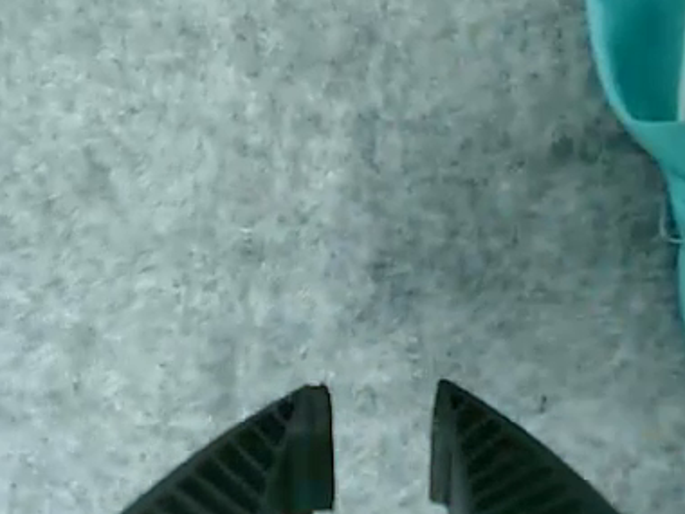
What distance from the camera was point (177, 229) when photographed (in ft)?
0.504

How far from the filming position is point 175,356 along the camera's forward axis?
6.21 inches

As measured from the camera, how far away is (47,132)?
0.500 ft

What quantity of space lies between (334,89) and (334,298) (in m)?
0.038

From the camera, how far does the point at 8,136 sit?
0.154 metres

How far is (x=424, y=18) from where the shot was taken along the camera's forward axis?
0.144 m

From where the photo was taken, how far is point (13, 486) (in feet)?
0.542

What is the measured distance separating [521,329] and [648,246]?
27mm

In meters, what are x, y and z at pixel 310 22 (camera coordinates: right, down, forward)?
(-0.005, -0.041, 0.145)

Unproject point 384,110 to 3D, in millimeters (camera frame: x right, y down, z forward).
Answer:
(8, -26, 147)

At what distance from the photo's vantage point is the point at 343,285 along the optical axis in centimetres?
15.3

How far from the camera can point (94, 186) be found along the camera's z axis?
15.4 centimetres

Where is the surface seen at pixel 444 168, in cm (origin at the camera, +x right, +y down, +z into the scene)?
(1.9, -1.6, 14.8)

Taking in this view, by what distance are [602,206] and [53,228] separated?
0.102 metres

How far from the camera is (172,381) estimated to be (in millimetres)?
159

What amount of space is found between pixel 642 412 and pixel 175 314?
0.298 ft

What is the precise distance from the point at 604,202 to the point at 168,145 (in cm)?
8.0

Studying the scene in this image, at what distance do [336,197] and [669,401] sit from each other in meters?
0.074
